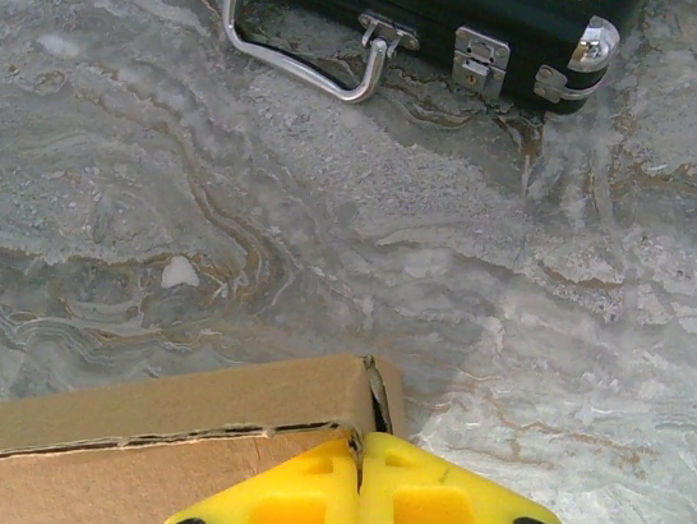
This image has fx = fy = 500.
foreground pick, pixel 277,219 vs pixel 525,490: pixel 525,490
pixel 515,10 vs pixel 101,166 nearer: pixel 515,10
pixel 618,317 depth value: 23.3 centimetres
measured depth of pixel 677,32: 26.4 centimetres
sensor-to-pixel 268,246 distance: 26.8 centimetres
